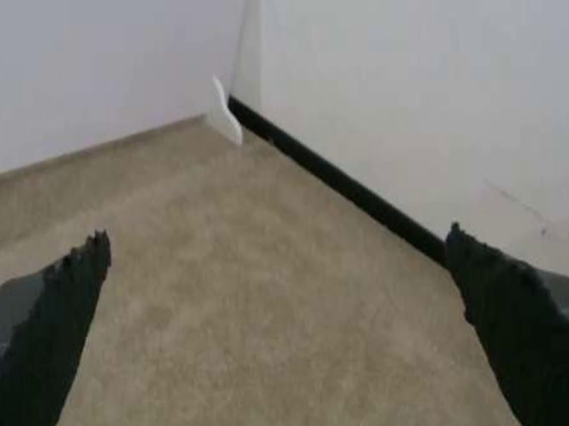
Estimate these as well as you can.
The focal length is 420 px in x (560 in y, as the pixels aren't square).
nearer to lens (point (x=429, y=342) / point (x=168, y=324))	point (x=168, y=324)
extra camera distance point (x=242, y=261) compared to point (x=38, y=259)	18.8 cm
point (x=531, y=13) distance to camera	92.4 cm
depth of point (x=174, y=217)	87.7 cm
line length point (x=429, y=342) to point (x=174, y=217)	57.5 cm
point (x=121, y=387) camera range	55.8 cm
